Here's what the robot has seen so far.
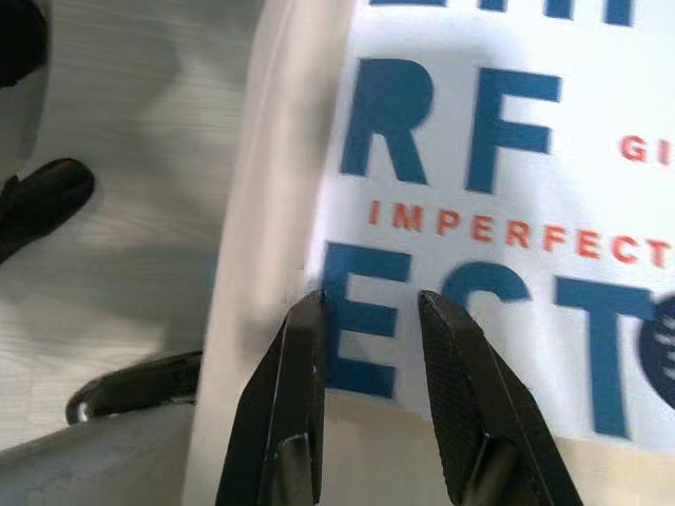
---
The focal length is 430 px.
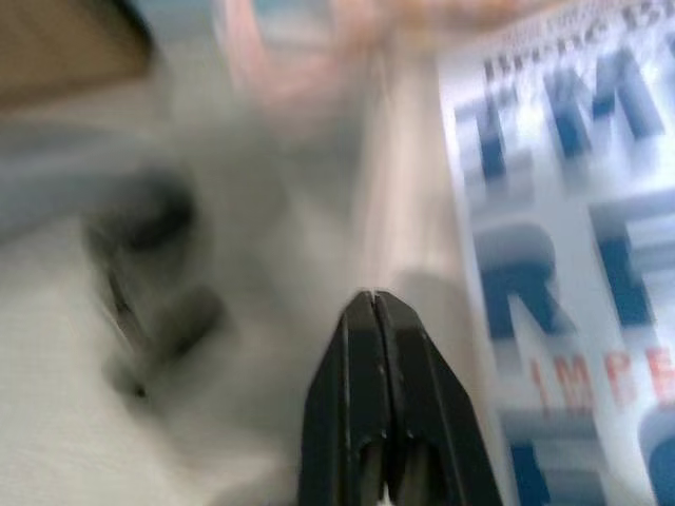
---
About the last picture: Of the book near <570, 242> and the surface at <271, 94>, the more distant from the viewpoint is the surface at <271, 94>.
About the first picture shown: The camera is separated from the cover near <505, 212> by 0.11 meters.
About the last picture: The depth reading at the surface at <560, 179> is 0.14 meters.
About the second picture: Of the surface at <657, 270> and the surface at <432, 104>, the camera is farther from the surface at <432, 104>.
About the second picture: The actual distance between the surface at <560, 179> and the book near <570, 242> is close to 0.02 meters.
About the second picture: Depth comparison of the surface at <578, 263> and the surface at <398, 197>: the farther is the surface at <398, 197>.
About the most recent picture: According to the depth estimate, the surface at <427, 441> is 0.07 meters from the camera.
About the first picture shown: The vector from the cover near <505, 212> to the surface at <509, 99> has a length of 0.03 meters.
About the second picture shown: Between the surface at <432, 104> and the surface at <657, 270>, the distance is 0.10 meters.
